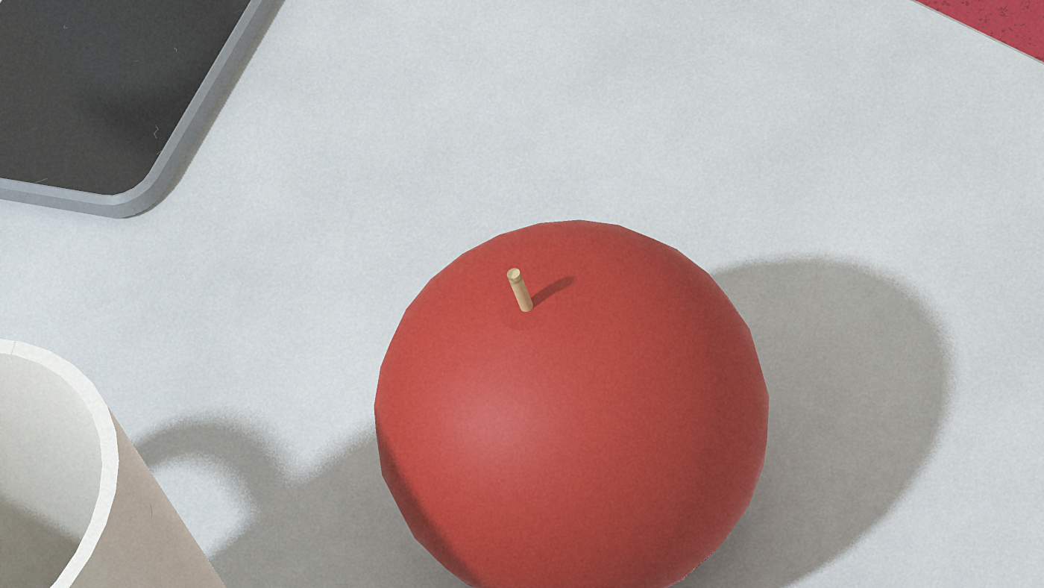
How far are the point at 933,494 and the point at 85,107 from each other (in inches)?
9.79

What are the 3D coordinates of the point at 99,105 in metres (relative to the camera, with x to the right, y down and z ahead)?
(-0.108, -0.048, 0.626)

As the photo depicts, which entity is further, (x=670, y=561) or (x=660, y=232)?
(x=660, y=232)

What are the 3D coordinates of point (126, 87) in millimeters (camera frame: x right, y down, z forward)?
(-101, -53, 628)

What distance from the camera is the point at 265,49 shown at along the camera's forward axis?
63.6 cm

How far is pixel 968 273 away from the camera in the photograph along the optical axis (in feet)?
1.755

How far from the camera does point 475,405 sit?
0.459m

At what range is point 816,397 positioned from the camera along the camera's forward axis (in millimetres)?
525

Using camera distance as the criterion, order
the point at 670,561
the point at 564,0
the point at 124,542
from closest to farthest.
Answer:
the point at 124,542 < the point at 670,561 < the point at 564,0

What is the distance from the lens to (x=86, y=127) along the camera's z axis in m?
0.622

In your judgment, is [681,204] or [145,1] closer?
[681,204]

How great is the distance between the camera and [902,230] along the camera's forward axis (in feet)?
1.794

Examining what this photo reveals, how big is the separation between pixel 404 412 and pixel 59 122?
19.4cm

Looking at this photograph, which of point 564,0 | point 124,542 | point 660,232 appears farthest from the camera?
point 564,0

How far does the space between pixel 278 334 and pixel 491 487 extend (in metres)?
0.130

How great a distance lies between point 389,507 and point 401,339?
0.067 m

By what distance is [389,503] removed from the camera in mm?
536

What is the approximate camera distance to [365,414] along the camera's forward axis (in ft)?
1.814

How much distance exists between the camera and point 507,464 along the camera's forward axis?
0.456m

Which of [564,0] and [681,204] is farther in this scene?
[564,0]

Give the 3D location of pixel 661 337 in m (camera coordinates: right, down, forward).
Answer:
(0.026, 0.008, 0.461)

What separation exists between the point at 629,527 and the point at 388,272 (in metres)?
0.138

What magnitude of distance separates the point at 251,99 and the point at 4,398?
0.607 feet
